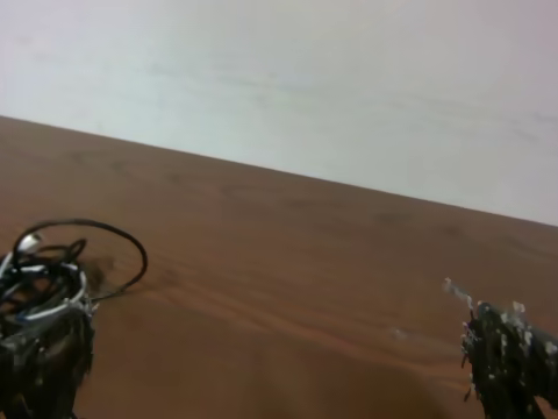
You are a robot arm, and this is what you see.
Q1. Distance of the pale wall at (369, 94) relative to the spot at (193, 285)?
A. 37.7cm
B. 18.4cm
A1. A.

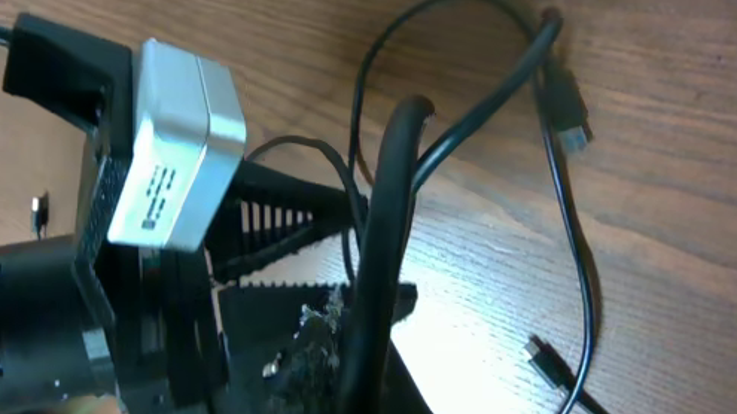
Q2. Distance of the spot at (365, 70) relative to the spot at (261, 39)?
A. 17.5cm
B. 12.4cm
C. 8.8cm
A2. C.

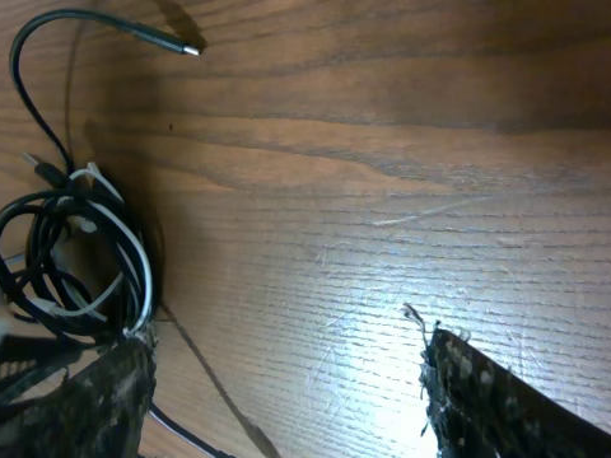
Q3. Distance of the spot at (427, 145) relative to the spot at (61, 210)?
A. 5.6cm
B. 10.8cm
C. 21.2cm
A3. C.

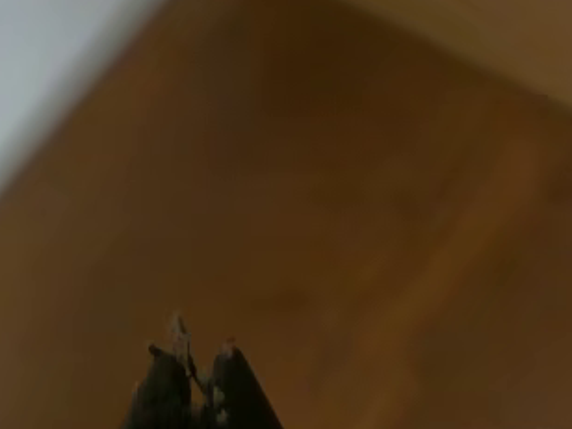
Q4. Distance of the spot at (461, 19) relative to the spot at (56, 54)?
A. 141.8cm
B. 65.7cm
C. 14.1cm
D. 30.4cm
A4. D.

